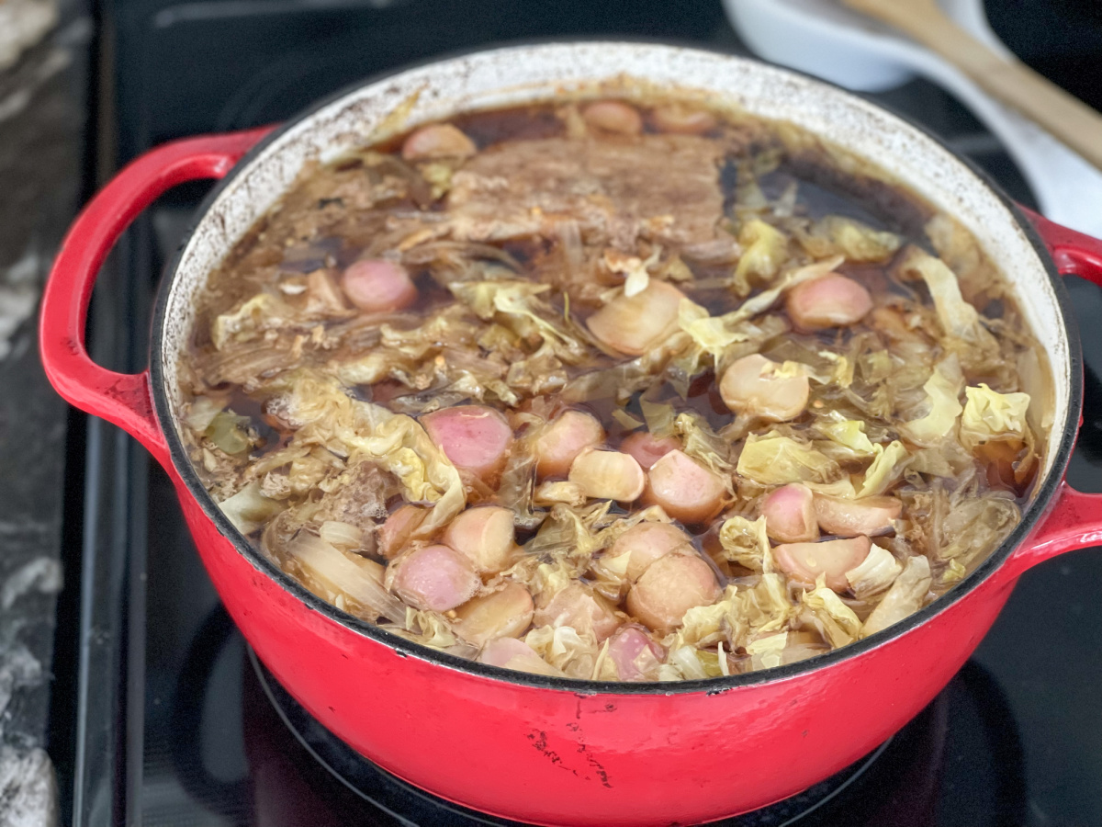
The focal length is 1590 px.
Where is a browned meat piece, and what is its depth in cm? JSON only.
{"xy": [590, 189], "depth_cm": 57.0}
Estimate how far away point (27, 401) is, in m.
0.62
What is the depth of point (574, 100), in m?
0.61
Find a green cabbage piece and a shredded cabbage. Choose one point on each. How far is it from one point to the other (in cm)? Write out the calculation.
Green cabbage piece: at (378, 443), depth ≈ 48.0 cm
Shredded cabbage: at (783, 461), depth ≈ 47.7 cm
Offset in the image plane ≈ 12.2 cm
Depth offset = 48.0 - 47.7 = 0.3 cm
Total distance = √(offset in the image plane² + depth offset²) = √(12.2² + 0.3²) = 12.2 cm
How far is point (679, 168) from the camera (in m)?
0.58
